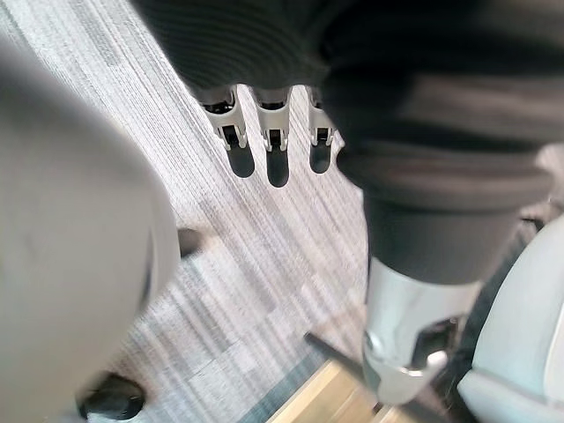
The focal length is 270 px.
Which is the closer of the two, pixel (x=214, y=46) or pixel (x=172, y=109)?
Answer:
Pixel (x=214, y=46).
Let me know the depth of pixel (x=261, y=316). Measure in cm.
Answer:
About 62.3 centimeters.
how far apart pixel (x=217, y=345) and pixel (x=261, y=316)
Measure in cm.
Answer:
About 11.2 centimeters.
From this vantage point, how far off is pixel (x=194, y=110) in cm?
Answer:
About 59.7 centimeters.
